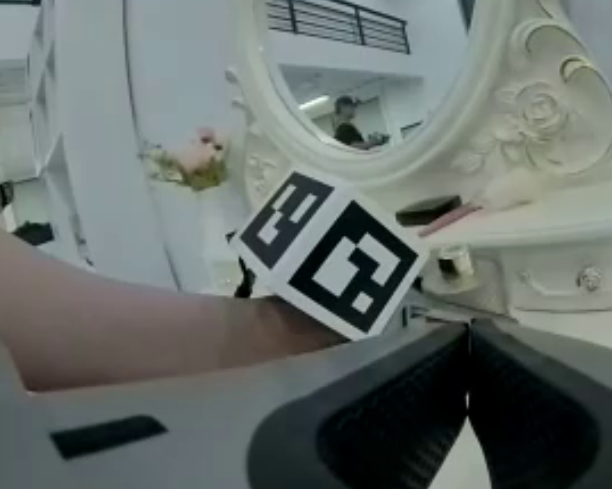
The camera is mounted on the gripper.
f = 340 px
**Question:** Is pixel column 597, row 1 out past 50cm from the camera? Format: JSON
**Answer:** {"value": false}

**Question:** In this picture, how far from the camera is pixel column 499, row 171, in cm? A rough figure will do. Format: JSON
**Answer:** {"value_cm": 36}

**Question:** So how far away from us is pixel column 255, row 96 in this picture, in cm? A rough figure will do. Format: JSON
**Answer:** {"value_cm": 63}

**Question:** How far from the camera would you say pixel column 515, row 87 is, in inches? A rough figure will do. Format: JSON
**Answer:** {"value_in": 12}

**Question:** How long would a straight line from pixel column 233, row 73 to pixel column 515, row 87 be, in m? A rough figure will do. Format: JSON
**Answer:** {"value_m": 0.53}

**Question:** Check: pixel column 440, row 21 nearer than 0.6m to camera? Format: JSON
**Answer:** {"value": true}

